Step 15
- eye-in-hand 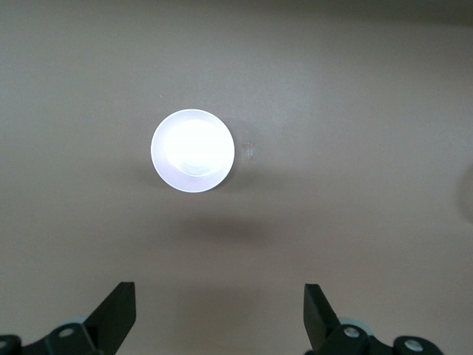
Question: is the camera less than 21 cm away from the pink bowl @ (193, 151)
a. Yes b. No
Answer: b

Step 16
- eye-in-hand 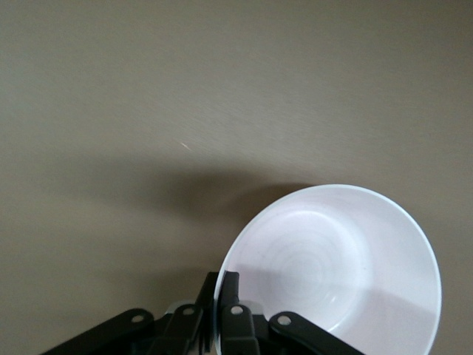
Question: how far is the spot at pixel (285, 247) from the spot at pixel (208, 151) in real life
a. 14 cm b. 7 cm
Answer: b

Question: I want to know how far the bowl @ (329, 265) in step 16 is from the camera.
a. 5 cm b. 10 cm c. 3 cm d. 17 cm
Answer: d

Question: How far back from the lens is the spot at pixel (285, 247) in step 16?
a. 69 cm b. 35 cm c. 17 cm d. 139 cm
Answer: c

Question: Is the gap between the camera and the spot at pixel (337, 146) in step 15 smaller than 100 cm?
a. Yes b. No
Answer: a

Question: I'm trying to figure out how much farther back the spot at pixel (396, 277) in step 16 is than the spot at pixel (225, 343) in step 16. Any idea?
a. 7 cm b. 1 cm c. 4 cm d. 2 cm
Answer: a

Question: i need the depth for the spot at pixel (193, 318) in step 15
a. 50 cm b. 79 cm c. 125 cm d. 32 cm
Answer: a

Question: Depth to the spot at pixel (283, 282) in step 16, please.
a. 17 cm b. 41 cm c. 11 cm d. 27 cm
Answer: a

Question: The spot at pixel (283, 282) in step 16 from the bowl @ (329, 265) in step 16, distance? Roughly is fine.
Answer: 3 cm.

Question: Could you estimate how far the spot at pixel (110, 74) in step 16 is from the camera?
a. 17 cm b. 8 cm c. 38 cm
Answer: a

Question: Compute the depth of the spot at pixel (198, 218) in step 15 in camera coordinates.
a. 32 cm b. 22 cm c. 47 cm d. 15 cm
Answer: c

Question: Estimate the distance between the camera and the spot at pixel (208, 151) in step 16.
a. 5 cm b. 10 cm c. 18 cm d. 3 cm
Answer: c

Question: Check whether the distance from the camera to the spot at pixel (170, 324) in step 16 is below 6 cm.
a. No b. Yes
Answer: a

